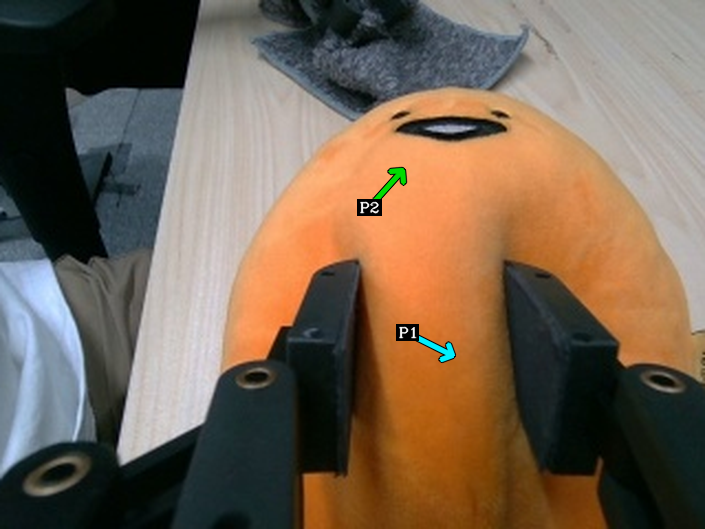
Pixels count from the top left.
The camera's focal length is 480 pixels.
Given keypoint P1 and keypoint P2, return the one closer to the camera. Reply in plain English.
Closer: keypoint P1
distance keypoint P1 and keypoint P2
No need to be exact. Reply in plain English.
Roughly 44 mm in a straight line.
